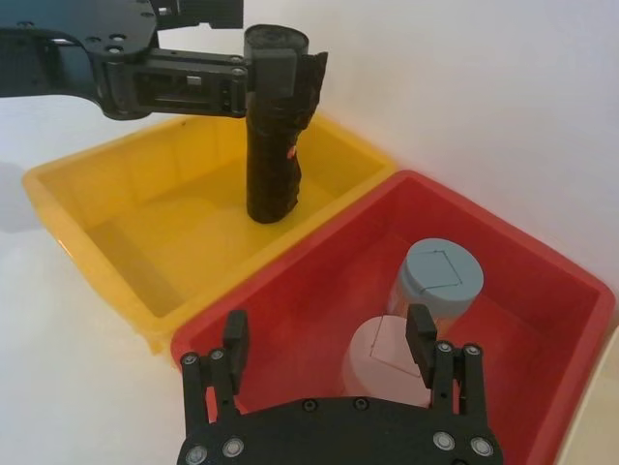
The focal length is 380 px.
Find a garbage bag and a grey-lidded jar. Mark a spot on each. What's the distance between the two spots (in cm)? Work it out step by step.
Garbage bag: pixel (275, 136), depth ~ 28.1 cm
Grey-lidded jar: pixel (443, 275), depth ~ 23.4 cm
Difference across the image ~ 14.6 cm
Depth difference = 28.1 - 23.4 = 4.7 cm
Total distance = sqrt(difference across the image**2 + depth difference**2) = sqrt(14.6**2 + 4.7**2) = 15.3 cm
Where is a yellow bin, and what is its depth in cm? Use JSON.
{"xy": [116, 243], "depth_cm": 32.4}
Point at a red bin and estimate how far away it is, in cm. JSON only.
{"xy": [542, 321], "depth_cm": 29.8}
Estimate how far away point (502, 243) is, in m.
0.294
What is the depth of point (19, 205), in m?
0.333
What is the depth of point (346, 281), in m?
0.318
